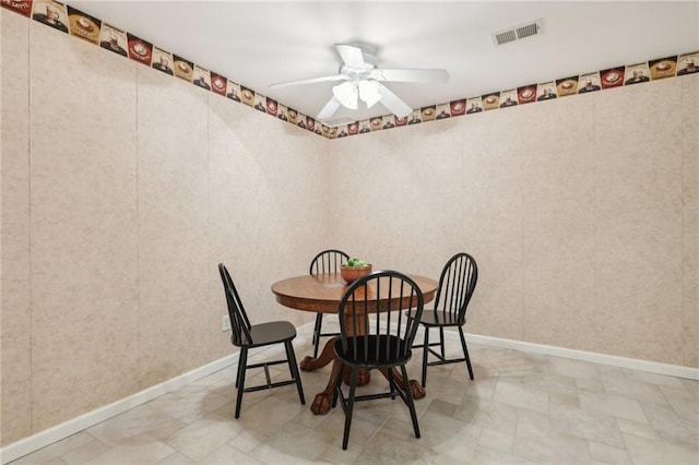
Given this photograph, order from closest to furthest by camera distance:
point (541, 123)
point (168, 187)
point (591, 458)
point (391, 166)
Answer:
point (591, 458)
point (168, 187)
point (541, 123)
point (391, 166)

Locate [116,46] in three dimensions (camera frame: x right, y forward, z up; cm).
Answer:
(-153, 213, 122)

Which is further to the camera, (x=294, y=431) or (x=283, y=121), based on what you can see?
(x=283, y=121)

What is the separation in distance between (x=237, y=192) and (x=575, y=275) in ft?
10.2

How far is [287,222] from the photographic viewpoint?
3.55 meters

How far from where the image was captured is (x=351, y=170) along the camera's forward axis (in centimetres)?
407

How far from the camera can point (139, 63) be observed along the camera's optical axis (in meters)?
2.24

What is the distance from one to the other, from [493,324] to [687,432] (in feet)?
4.92

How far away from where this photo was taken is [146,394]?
223 centimetres

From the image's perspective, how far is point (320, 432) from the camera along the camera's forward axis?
1880mm

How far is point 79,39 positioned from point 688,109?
4266 mm

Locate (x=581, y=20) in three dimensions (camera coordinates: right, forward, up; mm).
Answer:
(1474, 2064, 1349)

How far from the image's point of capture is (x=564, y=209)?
9.57ft

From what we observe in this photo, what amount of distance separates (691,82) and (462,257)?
2152 mm

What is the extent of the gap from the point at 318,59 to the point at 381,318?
2.79 metres

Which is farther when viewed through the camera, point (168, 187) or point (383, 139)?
point (383, 139)

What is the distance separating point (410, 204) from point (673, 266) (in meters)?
2.25

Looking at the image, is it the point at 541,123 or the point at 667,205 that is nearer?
the point at 667,205

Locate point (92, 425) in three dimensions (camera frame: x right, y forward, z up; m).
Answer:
(-1.55, 1.96, -1.16)

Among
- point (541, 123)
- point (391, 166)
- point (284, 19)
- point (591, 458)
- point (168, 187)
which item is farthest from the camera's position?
point (391, 166)

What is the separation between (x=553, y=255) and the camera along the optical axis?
117 inches

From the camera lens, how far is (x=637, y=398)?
87.5 inches

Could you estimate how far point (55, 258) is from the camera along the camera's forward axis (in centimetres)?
183
